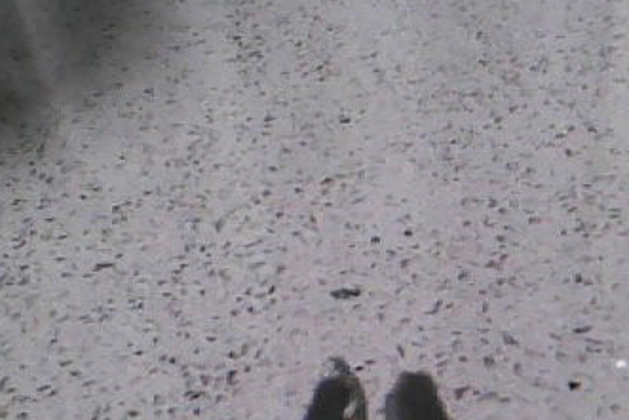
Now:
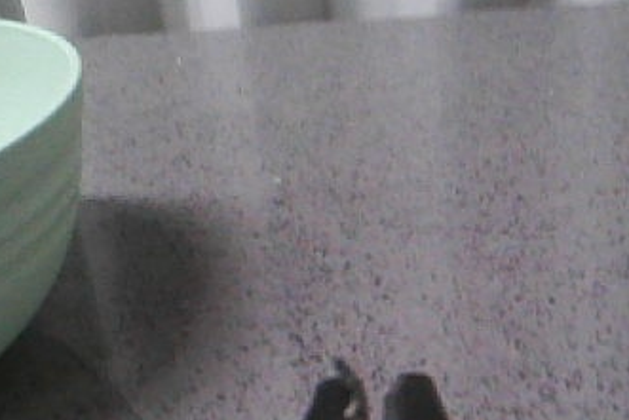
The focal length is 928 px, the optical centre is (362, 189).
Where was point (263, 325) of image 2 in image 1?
[196, 27]
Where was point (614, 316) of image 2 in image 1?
[587, 8]
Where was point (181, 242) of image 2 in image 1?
out of view
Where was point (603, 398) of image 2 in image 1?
[571, 80]
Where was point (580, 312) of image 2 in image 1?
[549, 6]
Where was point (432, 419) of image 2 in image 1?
on the gripper
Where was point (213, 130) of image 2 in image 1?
out of view
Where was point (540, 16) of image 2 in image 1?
out of view
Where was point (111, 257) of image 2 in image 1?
out of view
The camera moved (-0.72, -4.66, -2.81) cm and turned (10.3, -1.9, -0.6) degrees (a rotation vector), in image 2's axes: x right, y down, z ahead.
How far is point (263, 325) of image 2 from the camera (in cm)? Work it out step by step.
Same point in image 1: (196, 27)
Lens distortion: small
Corrected for the turn = (196, 27) rotated by (-10.3, 1.9, 0.6) degrees = (231, 194)
Parallax in y = 194 - 325 = -131 px
Pixels from centre = 194 - 189 = 5 px
Depth = (focal length * move down - pixels from centre * move ahead) / parallax = (928 * (-4.66) - 5 * (-2.81)) / (-131) = (-4324.48 - (-14.05)) / (-131) = -4310.43 / (-131) = 32.9 cm
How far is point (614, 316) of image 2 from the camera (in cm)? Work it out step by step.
Same point in image 1: (587, 8)
Lens distortion: small
Corrected for the turn = (587, 8) rotated by (-10.3, 1.9, 0.6) degrees = (616, 179)
Parallax in y = 179 - 316 = -137 px
Pixels from centre = 179 - 189 = -10 px
Depth = (focal length * move down - pixels from centre * move ahead) / parallax = (928 * (-4.66) - (-10) * (-2.81)) / (-137) = (-4324.48 - 28.1) / (-137) = -4352.58 / (-137) = 31.8 cm
